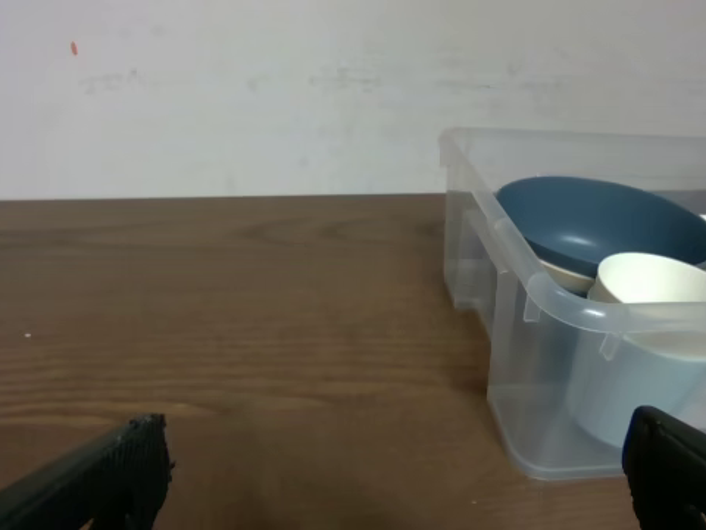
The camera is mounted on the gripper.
[request] Looking at the image, how far left or right of the fingertips is the dark blue bowl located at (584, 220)? Give it in millimeters.
[reply] 182 to the right
[request] How far away along the pointing direction is the dark blue bowl from the gripper fingertips? Give it in millimeters. Digits only.
[reply] 343
